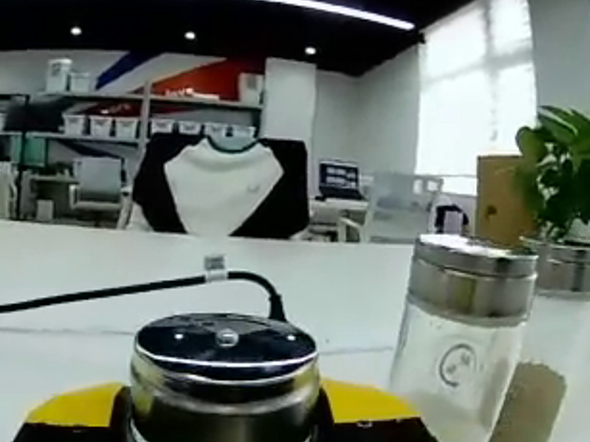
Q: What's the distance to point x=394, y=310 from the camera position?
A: 47.7 centimeters
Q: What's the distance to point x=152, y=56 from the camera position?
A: 470.2 centimeters
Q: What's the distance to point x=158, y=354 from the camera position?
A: 8.7 centimeters
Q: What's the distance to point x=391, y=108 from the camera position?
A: 462.5 centimeters
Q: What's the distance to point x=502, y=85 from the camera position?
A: 281.2 centimeters
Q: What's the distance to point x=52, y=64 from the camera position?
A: 412.1 centimeters
